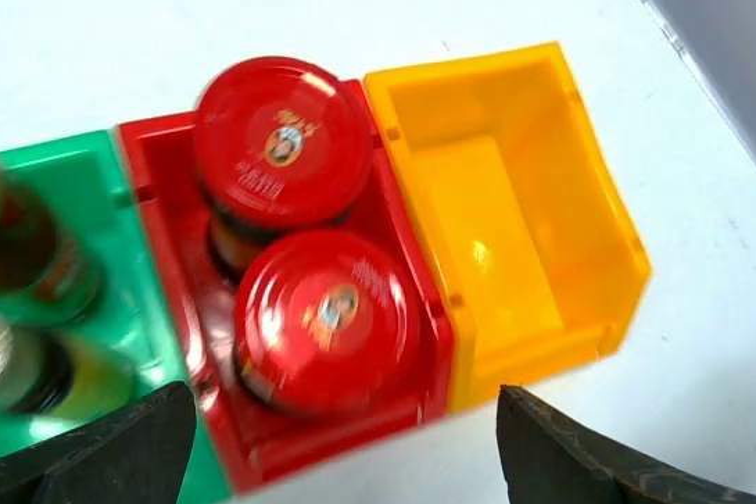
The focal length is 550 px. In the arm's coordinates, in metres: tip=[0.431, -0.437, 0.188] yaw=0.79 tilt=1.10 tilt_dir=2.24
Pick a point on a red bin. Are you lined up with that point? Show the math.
Red bin: at (264, 456)
Spot straight below the gripper: (322, 404)
Error right in the picture ~ -0.014 m
Error up in the picture ~ -0.019 m
Picture right, in the arm's axes = (cos(yaw), sin(yaw)) = (cos(0.79), sin(0.79)) = (0.704, 0.710)
Picture up, in the arm's axes = (-sin(yaw), cos(yaw)) = (-0.710, 0.704)
Move = error right * picture right + error up * picture up = -0.014 * (0.704, 0.710) + (-0.019) * (-0.710, 0.704) = (0.004, -0.023) m
New position = tip + move = (0.431, -0.437) + (0.004, -0.023) = (0.435, -0.460) m
Distance to move = sqrt(0.004**2 + (-0.023)**2) = 0.023 m
Lined up (within 0.02 m)? 0.023 >= 0.02, so no
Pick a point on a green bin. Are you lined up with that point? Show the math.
Green bin: at (139, 293)
Spot straight below the gripper: (322, 404)
Error right in the picture ~ -0.072 m
Error up in the picture ~ 0.050 m
Picture right, in the arm's axes = (cos(yaw), sin(yaw)) = (cos(0.79), sin(0.79)) = (0.704, 0.710)
Picture up, in the arm's axes = (-sin(yaw), cos(yaw)) = (-0.710, 0.704)
Move = error right * picture right + error up * picture up = -0.072 * (0.704, 0.710) + 0.050 * (-0.710, 0.704) = (-0.086, -0.016) m
New position = tip + move = (0.431, -0.437) + (-0.086, -0.016) = (0.345, -0.453) m
Distance to move = sqrt((-0.086)**2 + (-0.016)**2) = 0.087 m
Lined up (within 0.02 m)? 0.087 >= 0.02, so no
